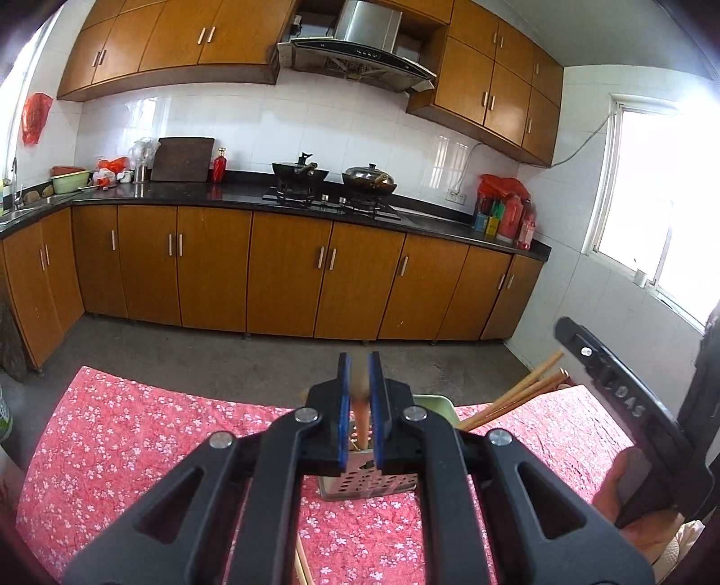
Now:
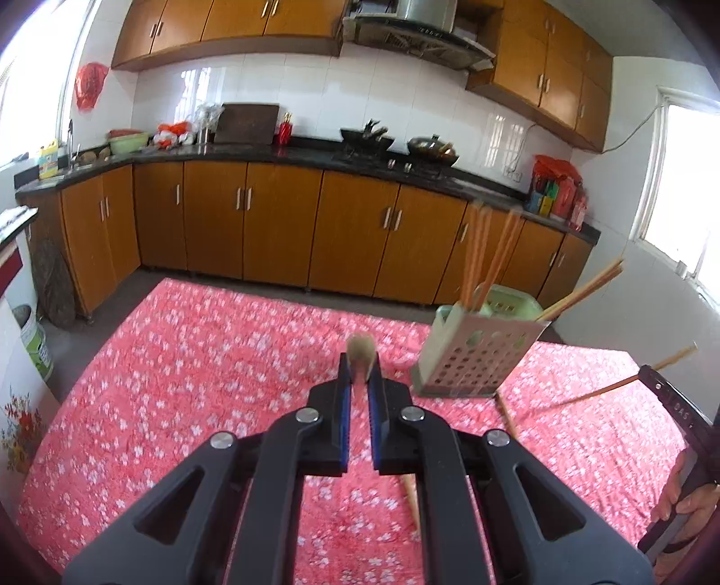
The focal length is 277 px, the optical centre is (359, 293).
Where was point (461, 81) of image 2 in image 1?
[402, 103]
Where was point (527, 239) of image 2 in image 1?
[472, 264]
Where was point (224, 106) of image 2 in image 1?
[160, 141]
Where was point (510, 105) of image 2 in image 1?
[452, 126]
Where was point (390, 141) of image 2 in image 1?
[325, 172]
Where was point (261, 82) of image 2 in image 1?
[197, 114]
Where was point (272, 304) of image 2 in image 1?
[178, 399]
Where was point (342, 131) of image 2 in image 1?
[274, 165]
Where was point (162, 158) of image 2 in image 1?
[97, 201]
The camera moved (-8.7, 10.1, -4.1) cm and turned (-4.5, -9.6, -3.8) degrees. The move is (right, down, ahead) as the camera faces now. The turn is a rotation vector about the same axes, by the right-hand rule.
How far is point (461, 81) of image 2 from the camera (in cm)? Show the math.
Same point in image 1: (402, 103)
Lens distortion: too large to triangulate
Depth ~ 141.5 cm
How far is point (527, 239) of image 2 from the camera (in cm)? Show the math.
Same point in image 1: (472, 264)
Lens distortion: too large to triangulate
Depth ~ 146.0 cm
